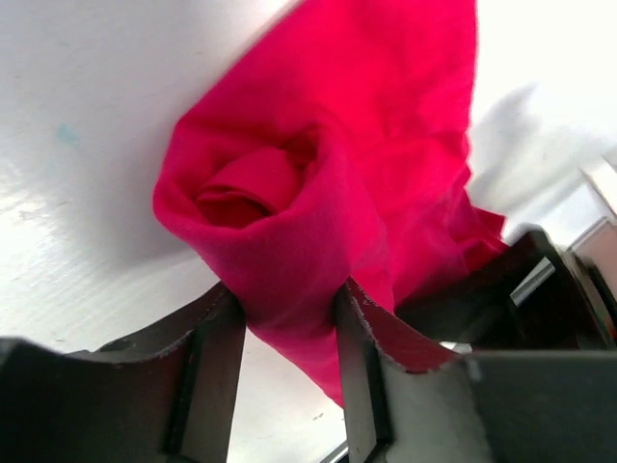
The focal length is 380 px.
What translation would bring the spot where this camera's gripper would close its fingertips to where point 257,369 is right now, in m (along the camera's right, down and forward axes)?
(-0.023, 0.063, 0.074)

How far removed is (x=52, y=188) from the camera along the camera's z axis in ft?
0.379

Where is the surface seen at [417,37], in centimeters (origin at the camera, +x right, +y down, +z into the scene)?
(4.3, -7.7, 14.6)

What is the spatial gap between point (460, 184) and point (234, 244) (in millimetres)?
153

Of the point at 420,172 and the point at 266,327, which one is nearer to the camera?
the point at 266,327

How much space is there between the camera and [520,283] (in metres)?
0.213

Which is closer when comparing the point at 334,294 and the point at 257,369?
the point at 334,294

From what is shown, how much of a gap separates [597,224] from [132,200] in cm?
49.9

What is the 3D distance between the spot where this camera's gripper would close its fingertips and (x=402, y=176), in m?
0.072

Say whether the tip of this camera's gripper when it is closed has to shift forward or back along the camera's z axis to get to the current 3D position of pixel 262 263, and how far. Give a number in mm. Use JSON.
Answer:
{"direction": "back", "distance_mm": 32}

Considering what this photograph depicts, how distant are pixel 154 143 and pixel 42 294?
67 mm

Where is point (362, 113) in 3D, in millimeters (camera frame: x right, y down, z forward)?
(23, -49, 153)

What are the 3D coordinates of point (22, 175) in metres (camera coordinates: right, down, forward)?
(-0.083, -0.017, 0.109)

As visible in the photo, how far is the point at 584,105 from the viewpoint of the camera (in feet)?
0.890

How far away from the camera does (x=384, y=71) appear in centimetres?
15.0

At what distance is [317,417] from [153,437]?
26.5cm

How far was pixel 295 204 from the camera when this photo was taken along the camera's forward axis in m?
0.122

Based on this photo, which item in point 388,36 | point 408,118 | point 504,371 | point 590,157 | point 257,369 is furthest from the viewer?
point 590,157

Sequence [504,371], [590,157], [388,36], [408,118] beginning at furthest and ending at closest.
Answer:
[590,157]
[408,118]
[388,36]
[504,371]

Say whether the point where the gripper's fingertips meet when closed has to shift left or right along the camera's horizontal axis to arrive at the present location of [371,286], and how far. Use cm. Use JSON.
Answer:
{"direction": "right", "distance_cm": 3.6}

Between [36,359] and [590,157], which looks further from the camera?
[590,157]

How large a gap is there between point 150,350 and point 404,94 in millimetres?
138

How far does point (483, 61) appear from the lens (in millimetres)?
190

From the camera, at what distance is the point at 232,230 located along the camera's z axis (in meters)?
0.113

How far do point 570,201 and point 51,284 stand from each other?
408mm

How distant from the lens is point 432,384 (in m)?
0.042

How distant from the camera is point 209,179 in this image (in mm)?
127
